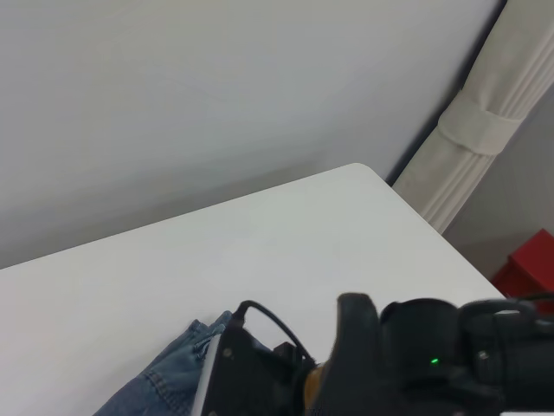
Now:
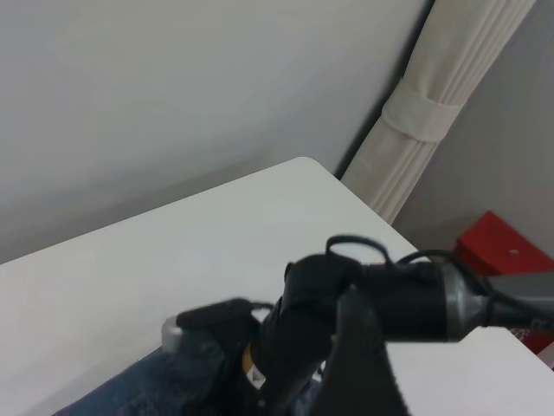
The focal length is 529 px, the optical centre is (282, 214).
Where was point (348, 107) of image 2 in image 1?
[404, 117]
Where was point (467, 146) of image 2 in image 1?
[525, 162]
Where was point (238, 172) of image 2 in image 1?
[291, 176]
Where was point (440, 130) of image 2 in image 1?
[497, 144]
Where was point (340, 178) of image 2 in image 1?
[391, 186]
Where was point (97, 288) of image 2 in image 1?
[156, 279]
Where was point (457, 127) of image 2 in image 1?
[515, 142]
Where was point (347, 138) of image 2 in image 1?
[401, 147]
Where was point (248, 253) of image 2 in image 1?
[299, 256]
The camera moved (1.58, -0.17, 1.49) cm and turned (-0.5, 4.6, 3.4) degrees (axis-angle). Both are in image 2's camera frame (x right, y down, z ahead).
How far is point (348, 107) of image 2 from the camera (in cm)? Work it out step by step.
Same point in image 1: (404, 117)
Lens distortion: small
Corrected for the turn = (404, 117) rotated by (0.5, -4.6, -3.4) degrees = (354, 108)
Shift in x = 354 - 348 = 6 px, too small to triangulate
Depth by eye ~ 123.3 cm
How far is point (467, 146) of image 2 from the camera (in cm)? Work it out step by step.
Same point in image 1: (525, 162)
Lens distortion: small
Corrected for the turn = (525, 162) rotated by (0.5, -4.6, -3.4) degrees = (472, 146)
Shift in x = 472 - 467 = 5 px, too small to triangulate
Depth by eye ~ 156.4 cm
